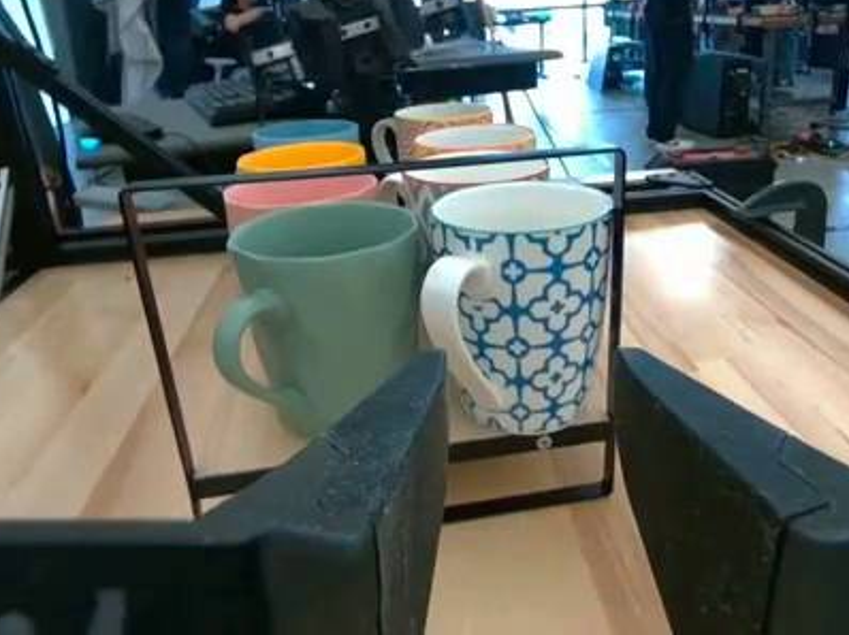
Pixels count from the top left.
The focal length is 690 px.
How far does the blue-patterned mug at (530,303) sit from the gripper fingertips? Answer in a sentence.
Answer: The distance separating the blue-patterned mug at (530,303) from the fingertips is 19.5cm.
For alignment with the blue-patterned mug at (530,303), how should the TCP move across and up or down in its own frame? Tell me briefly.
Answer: Move 1.5cm to the right and 7.1cm down.
